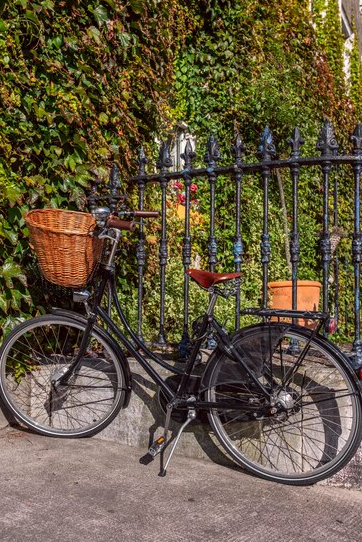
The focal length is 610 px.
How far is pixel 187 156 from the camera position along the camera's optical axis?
3555mm

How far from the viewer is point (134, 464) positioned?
10.6 feet

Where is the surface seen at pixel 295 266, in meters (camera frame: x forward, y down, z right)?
(3.33, -0.02, 0.63)

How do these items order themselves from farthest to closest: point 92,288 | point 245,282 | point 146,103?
1. point 245,282
2. point 146,103
3. point 92,288

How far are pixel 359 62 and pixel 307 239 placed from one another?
7.45 m

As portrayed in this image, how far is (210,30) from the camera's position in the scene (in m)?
6.62

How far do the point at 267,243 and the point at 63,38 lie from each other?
1.89m

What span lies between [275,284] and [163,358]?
176cm

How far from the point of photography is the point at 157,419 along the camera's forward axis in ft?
11.4

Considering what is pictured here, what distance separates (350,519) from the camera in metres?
2.63

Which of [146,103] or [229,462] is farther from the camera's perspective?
[146,103]

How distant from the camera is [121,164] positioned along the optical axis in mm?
4289

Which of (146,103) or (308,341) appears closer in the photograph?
(308,341)

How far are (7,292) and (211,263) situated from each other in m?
1.23

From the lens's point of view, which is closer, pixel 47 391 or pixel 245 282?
pixel 47 391

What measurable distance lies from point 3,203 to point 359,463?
242cm

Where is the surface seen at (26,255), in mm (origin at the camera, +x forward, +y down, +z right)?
(3749, -96, -957)

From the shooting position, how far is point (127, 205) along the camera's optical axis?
14.4 ft

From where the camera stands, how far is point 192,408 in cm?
316

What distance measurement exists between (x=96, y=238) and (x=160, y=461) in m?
1.24

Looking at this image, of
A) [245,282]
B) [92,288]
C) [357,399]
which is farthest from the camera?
[245,282]

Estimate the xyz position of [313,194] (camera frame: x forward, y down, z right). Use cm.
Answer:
(786, -100, 172)

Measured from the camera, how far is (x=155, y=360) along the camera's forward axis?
335 cm
